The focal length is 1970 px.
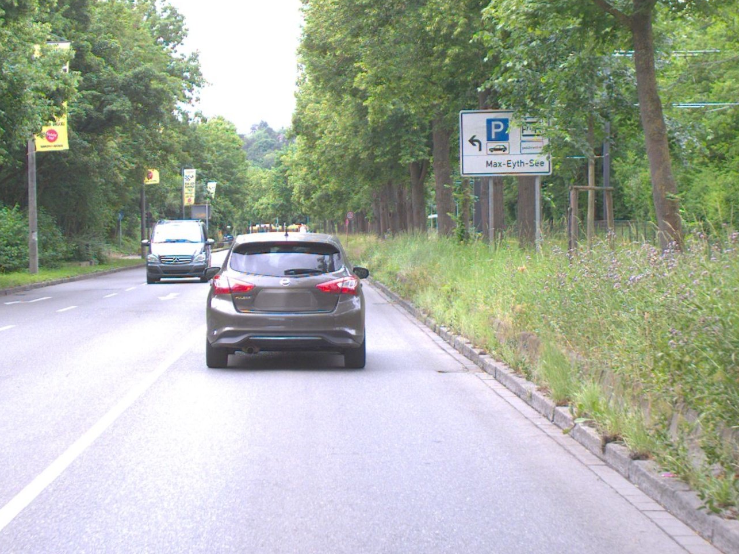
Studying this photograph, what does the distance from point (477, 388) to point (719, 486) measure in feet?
29.3

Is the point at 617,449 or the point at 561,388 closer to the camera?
the point at 617,449

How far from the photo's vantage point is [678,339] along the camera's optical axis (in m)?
13.0

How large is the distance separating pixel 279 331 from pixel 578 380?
5.40m

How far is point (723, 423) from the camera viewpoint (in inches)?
463

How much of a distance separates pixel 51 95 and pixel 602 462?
41672mm

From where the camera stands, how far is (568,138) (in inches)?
1229

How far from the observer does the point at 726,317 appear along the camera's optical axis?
11.3 meters

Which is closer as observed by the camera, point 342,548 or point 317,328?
point 342,548

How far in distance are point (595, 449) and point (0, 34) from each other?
3141cm

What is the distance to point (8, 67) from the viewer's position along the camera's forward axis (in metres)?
44.6

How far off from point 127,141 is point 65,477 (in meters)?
68.0

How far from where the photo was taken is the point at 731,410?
37.3ft

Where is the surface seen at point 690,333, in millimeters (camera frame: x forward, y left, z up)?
(12615, -2042, -355)

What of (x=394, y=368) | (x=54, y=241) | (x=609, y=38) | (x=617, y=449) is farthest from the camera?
(x=54, y=241)

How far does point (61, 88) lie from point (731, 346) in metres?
39.4

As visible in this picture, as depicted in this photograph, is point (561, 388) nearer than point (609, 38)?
Yes

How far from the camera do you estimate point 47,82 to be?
4890 centimetres

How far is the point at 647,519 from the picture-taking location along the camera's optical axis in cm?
1056

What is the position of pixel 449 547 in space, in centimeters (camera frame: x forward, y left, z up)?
(960, -39, -131)

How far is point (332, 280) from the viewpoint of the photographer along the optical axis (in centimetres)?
2073

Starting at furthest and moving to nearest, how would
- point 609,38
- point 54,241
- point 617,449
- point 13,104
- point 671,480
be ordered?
point 54,241 → point 13,104 → point 609,38 → point 617,449 → point 671,480

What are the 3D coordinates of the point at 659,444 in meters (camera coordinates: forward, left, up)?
(12.16, -1.78, -1.02)
